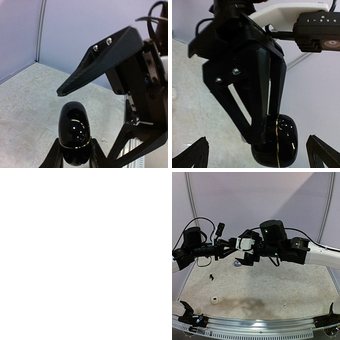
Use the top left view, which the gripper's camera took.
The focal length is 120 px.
| the charging case at <74, 133> camera distance | 77 mm |
| pixel <24, 144> camera distance | 359 mm |
| pixel <100, 36> camera distance | 713 mm |
| pixel <111, 130> camera distance | 521 mm |
| pixel <96, 23> camera distance | 680 mm |
| pixel <167, 144> camera distance | 500 mm |
| pixel <114, 40> distance from lens | 92 mm |
